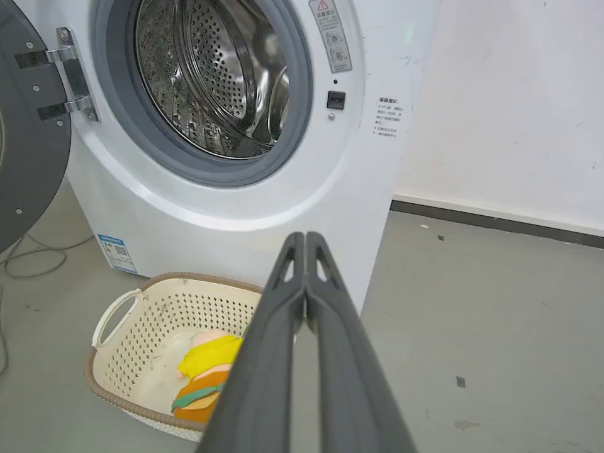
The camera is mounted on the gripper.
(1) Point (469, 176) and point (370, 202): which is further from the camera?
A) point (370, 202)
B) point (469, 176)
Solution: B)
(2) quick q: point (116, 215) under 200cm from the cam?
A) No
B) Yes
Solution: B)
(3) Using depth, how far is point (116, 215) from point (370, 202)?
A) 95.6cm
B) 51.2cm
C) 178.5cm
D) 333.2cm
Solution: B)
